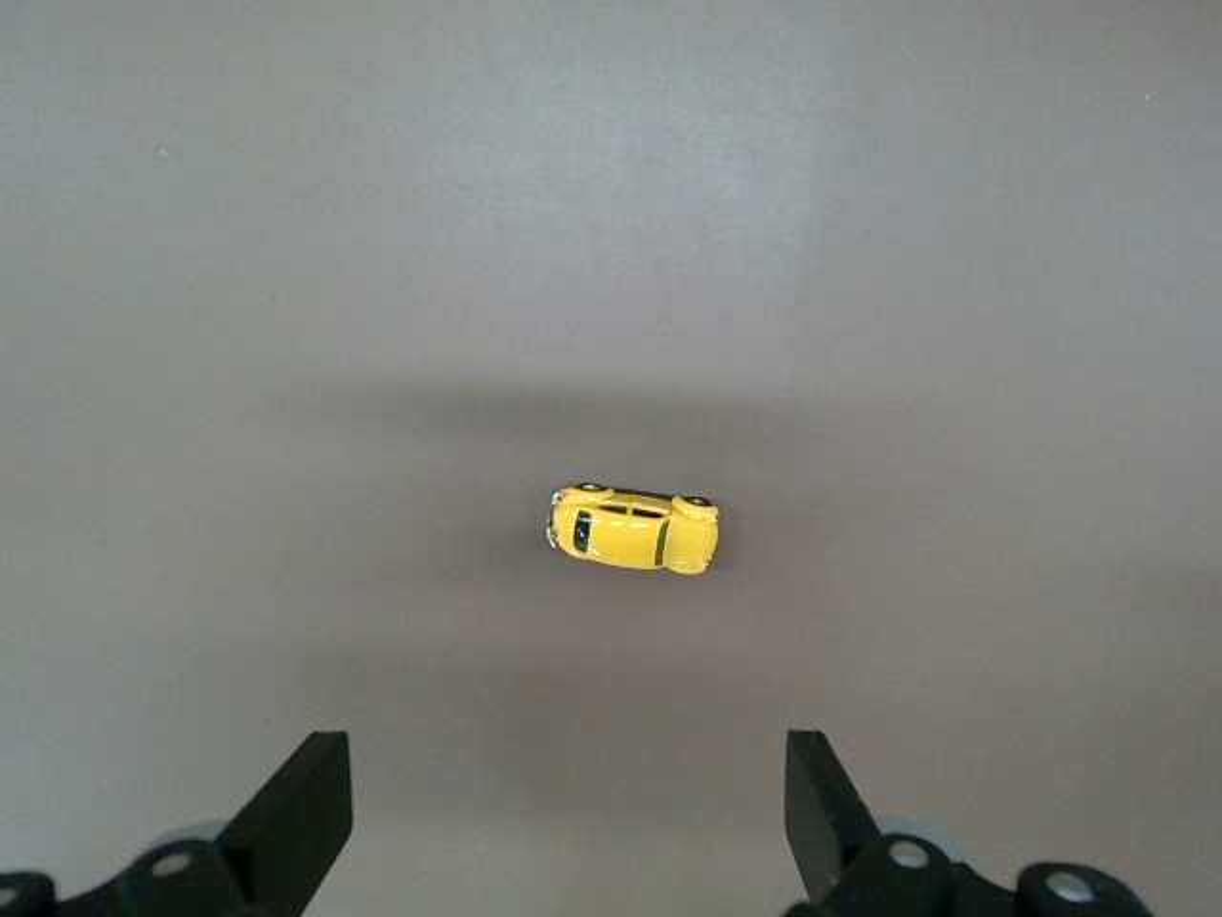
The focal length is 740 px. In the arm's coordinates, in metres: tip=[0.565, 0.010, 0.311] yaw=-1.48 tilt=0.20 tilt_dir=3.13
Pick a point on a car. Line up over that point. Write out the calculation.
Car: at (632, 532)
Where the gripper would land: (610, 419)
Error right in the picture ≈ 0.014 m
Error up in the picture ≈ -0.062 m
Picture right, in the arm's axes = (cos(yaw), sin(yaw)) = (cos(-1.48), sin(-1.48)) = (0.091, -0.996)
Picture up, in the arm's axes = (-sin(yaw), cos(yaw)) = (0.996, 0.091)
Move = error right * picture right + error up * picture up = 0.014 * (0.091, -0.996) + (-0.062) * (0.996, 0.091) = (-0.060, -0.020) m
New position = tip + move = (0.565, 0.010) + (-0.060, -0.020) = (0.505, -0.010) m
Length of the move = sqrt((-0.060)^2 + (-0.020)^2) = 0.063 m
Lined up before the move (within 0.02 m)? 0.063 >= 0.02, so no
